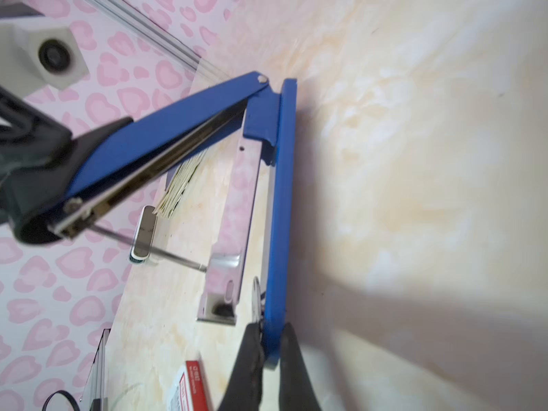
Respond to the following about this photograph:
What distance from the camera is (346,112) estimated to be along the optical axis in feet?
0.42

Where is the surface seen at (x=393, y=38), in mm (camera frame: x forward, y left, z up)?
(118, -60, 79)

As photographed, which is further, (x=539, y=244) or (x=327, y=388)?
(x=327, y=388)

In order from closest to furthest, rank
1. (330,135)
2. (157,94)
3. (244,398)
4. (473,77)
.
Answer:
(244,398)
(473,77)
(330,135)
(157,94)

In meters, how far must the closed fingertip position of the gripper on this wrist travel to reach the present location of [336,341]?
0.03

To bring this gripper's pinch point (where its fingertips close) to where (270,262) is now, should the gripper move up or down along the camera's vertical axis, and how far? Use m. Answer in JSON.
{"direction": "up", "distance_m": 0.029}

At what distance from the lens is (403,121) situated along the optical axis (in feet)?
0.33

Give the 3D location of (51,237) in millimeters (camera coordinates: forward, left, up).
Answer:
(102, 102, -14)

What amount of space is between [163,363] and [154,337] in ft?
0.18

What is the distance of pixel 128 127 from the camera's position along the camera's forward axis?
0.12m

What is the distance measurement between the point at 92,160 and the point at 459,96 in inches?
6.09

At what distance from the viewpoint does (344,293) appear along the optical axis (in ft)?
0.33

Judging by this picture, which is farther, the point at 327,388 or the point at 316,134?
the point at 316,134

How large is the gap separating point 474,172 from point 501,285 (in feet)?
0.11

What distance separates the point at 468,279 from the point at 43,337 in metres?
0.80

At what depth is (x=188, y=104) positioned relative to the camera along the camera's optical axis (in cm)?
12.5

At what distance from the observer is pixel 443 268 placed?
0.07 m

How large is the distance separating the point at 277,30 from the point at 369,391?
0.929 ft

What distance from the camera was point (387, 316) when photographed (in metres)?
0.08

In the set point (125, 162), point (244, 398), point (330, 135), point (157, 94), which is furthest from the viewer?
point (157, 94)

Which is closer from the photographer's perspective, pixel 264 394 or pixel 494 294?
pixel 494 294

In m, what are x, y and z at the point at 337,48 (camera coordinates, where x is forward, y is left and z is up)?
(0.152, -0.041, 0.096)

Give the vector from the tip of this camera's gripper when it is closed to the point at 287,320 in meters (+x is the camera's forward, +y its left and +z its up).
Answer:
(0.025, -0.011, -0.005)

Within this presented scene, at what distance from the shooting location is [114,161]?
106 mm

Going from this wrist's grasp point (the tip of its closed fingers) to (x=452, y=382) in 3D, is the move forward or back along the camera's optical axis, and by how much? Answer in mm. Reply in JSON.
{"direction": "back", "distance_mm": 28}

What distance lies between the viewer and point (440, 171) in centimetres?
8.4

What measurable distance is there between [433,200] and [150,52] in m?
0.77
